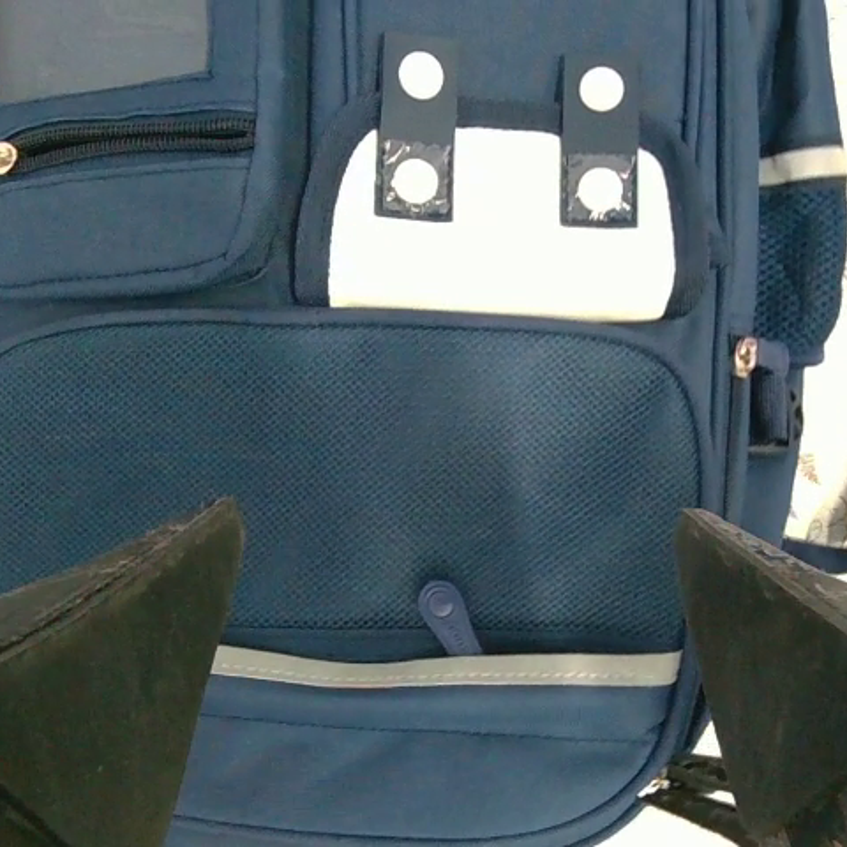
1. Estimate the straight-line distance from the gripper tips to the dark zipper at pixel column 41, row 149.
It's 19.2 centimetres.
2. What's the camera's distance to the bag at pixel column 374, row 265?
Maybe 23.6 centimetres.
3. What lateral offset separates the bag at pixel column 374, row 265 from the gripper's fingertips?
That's 2.4 centimetres left.
